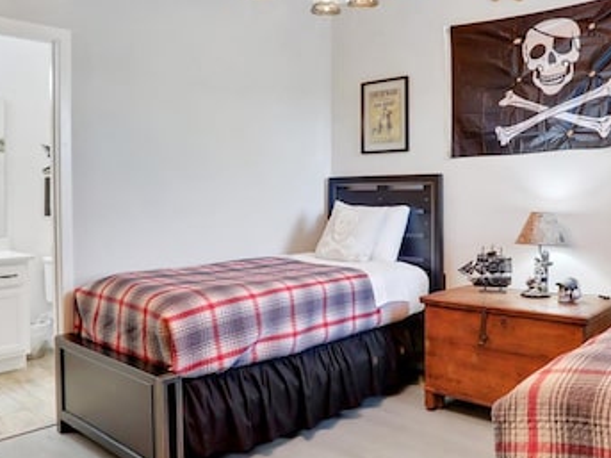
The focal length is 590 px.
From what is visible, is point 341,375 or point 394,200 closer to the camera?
point 341,375

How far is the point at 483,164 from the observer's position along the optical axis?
367cm

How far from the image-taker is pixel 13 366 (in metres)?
4.37

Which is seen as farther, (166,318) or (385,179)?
(385,179)

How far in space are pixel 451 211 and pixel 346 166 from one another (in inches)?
41.2

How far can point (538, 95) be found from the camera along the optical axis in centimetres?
337

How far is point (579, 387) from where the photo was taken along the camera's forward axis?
4.51 ft

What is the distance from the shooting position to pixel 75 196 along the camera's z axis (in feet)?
11.0

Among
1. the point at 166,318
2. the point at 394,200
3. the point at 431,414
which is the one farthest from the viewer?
the point at 394,200

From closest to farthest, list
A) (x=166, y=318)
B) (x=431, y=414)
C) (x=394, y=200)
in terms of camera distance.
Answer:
1. (x=166, y=318)
2. (x=431, y=414)
3. (x=394, y=200)

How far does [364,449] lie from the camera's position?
112 inches

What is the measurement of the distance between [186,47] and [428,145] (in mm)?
1711

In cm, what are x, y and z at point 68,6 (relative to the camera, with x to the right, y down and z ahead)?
(-125, -120, 328)

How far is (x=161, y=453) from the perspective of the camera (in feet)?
8.15

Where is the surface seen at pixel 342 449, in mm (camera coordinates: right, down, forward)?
(192, 1049, 2858)

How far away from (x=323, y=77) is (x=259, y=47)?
639mm

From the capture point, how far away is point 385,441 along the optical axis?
9.59ft

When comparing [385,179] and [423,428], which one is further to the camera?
[385,179]

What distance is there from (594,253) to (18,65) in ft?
14.1

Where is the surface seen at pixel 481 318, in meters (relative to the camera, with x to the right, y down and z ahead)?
(0.93, 0.47, 2.99)

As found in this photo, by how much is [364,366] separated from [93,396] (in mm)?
1380

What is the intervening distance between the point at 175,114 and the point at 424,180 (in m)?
1.67

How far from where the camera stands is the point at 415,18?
3992 mm
